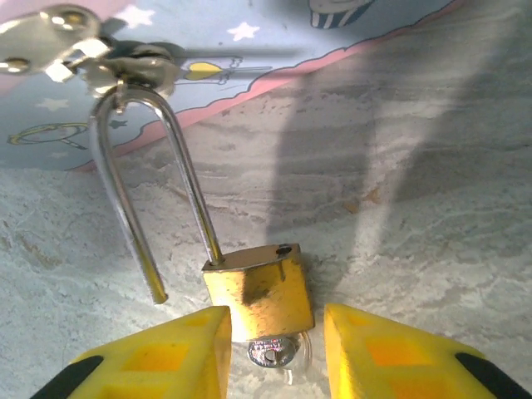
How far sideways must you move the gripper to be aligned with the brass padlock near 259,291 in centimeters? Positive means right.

-0.4

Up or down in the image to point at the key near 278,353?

down

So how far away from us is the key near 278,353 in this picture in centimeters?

11.1

